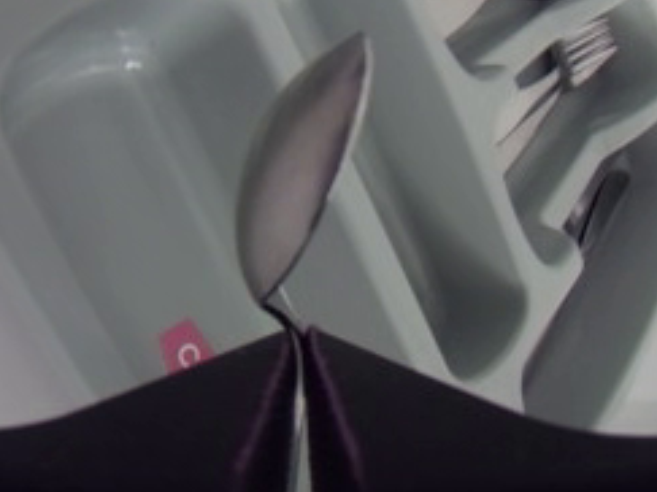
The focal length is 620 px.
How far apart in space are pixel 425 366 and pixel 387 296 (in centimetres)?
2.2

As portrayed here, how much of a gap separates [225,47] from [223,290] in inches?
2.43

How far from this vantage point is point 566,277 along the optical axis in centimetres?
19.5

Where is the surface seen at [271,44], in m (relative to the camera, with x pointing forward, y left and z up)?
(0.129, 0.012, 0.044)

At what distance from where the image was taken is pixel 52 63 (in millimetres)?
110

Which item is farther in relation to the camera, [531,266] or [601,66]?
[601,66]

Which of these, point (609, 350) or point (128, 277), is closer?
point (128, 277)

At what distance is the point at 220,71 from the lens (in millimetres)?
134

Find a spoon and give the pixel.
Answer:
[298, 171]

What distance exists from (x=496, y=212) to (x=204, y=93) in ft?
0.293

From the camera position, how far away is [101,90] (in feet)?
0.439

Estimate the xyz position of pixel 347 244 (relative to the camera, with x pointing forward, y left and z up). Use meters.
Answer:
(0.141, -0.004, 0.000)

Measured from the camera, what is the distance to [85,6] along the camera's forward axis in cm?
10.4

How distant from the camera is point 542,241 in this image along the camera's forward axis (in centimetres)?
20.0

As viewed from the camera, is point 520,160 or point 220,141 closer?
point 220,141

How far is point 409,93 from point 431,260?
0.177 ft

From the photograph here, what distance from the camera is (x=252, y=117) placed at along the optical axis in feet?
0.448

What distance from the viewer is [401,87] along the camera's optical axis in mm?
170
